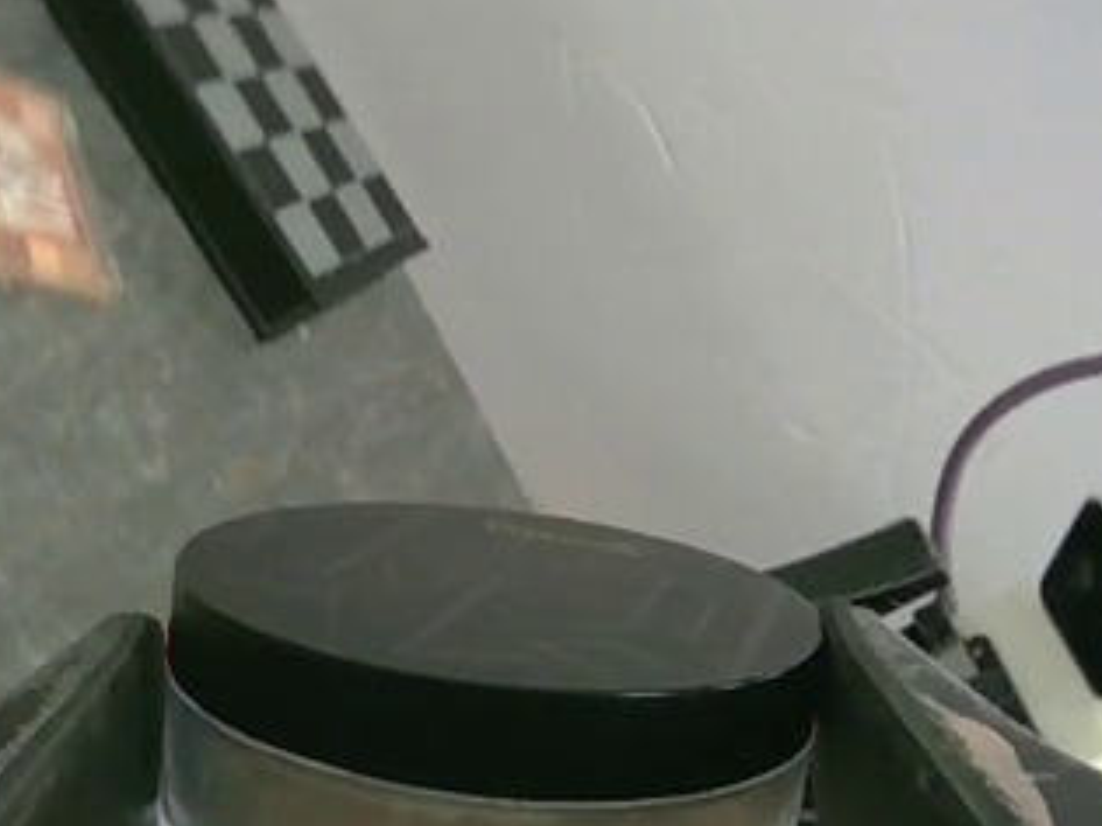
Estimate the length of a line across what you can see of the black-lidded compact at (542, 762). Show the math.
Real size ~ 5.7 cm
Endpoints: (163, 729), (805, 785)
Size in the image = sqrt((805 - 163)**2 + (785 - 729)**2) = 644 px
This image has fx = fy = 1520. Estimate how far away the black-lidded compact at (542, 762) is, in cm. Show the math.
Distance from the camera = focal length * real size / size in the image = 1520 * 5.7 / 644 = 13.5 cm
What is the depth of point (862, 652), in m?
0.13
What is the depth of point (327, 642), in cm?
12.3
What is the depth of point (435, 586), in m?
0.14
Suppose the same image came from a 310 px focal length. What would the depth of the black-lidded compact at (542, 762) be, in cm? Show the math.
Distance from the camera = focal length * real size / size in the image = 310 * 5.7 / 644 = 2.7 cm
